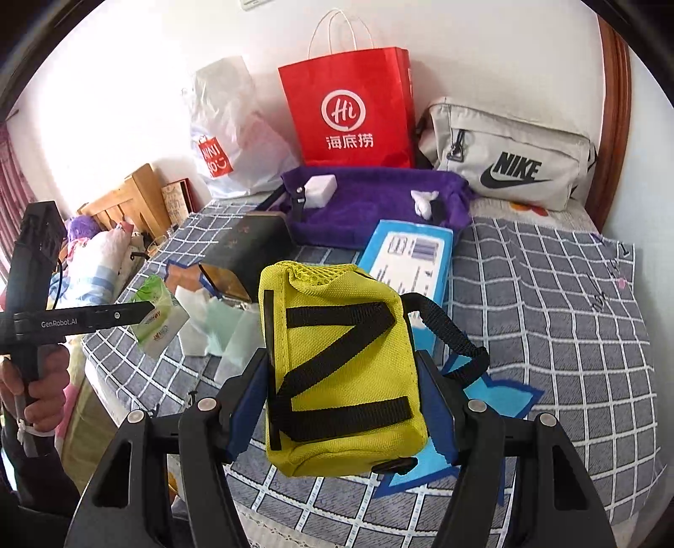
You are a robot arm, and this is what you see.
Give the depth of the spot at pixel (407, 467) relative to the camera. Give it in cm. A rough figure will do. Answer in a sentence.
The distance from the camera to the spot at pixel (407, 467) is 9 centimetres.
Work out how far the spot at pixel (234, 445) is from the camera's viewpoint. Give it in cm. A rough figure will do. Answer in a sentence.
Relative to the camera, the spot at pixel (234, 445) sits at a depth of 6 centimetres.
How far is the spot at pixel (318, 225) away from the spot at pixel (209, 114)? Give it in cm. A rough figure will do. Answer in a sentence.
Between the spot at pixel (318, 225) and the spot at pixel (209, 114), the distance is 34 centimetres.
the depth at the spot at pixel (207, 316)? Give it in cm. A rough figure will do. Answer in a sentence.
Along the camera's viewing axis, the spot at pixel (207, 316) is 27 centimetres out.
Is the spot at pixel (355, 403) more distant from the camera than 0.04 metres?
yes
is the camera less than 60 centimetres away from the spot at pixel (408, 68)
yes
